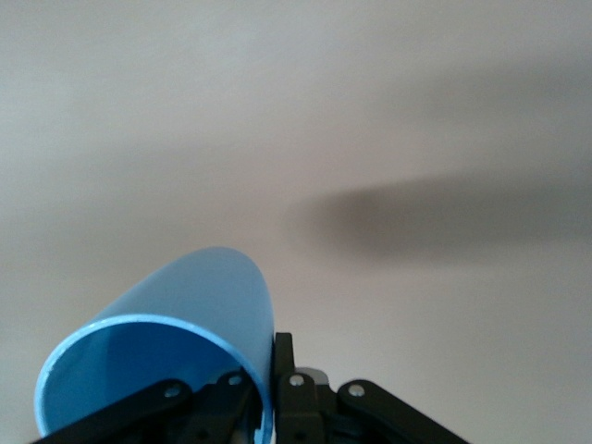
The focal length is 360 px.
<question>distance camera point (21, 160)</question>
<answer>37.2 cm, roughly.</answer>
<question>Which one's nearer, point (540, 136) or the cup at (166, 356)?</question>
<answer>The cup at (166, 356) is closer to the camera.</answer>
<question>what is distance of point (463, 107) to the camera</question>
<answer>24.8 cm, roughly.</answer>
